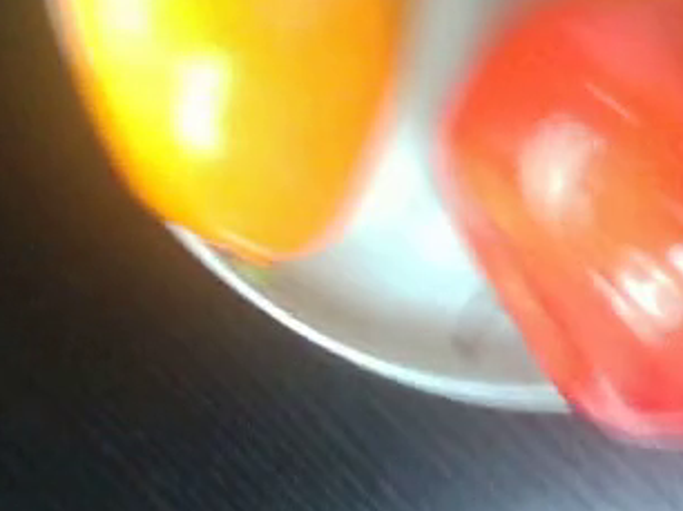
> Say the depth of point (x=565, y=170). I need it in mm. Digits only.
213
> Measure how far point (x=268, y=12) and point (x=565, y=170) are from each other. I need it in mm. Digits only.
58
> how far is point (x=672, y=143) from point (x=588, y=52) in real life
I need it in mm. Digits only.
21
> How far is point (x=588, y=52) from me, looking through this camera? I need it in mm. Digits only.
217
